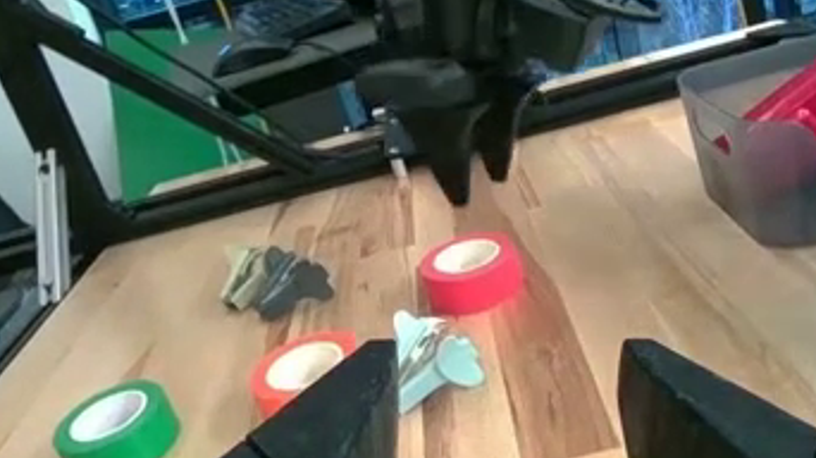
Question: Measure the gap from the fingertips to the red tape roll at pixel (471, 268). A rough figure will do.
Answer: Approximately 38 cm.

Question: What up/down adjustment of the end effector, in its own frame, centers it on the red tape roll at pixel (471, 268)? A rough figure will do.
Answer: Down by 13 cm.

